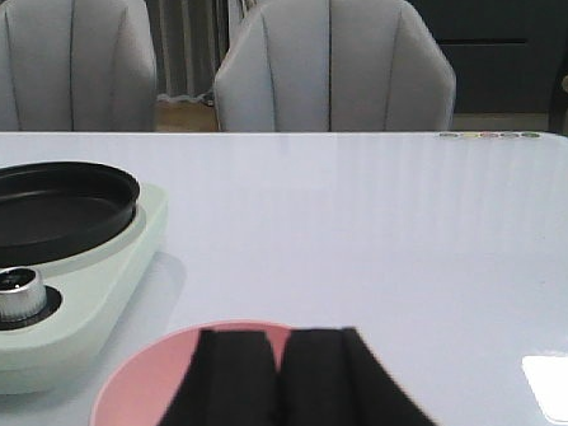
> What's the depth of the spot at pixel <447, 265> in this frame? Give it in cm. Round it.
55 centimetres
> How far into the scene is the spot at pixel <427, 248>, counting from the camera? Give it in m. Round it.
0.58 metres
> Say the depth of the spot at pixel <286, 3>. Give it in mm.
1335 millimetres
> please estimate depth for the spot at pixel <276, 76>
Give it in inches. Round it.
53 inches
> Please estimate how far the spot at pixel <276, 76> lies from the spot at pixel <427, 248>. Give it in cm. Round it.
84 centimetres
